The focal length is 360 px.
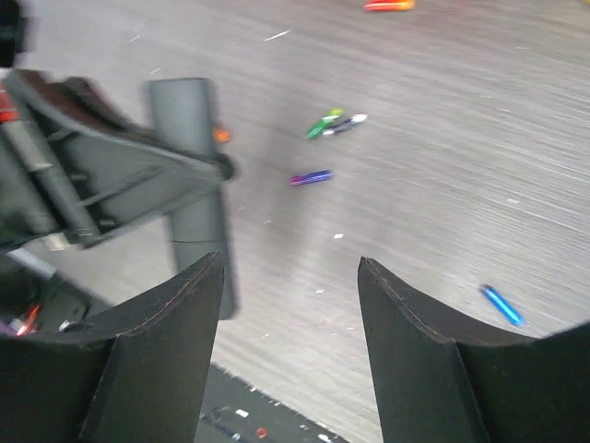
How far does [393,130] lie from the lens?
37.5 centimetres

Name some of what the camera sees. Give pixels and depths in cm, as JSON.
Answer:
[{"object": "remote", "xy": [182, 113], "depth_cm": 19.7}]

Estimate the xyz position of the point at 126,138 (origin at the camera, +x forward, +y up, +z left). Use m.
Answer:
(0.196, 0.045, 0.093)

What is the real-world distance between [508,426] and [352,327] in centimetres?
33.5

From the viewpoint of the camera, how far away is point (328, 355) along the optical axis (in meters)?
0.379

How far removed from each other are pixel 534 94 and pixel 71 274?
22.11 inches

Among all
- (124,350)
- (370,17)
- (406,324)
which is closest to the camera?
(124,350)

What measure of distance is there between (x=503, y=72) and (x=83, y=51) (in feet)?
1.653

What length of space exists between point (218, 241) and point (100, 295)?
1.010 feet

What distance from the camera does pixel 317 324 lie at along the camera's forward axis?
1.257ft

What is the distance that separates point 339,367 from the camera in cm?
37.6

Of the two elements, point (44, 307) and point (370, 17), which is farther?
point (44, 307)

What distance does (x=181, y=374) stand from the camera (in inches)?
3.79

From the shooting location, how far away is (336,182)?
15.18 inches

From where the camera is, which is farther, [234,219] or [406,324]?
[234,219]

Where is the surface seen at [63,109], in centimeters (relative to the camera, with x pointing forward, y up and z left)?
(19.1, 6.0, 12.4)

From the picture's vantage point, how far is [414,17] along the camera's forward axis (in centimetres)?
37.5

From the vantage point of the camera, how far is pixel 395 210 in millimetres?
370
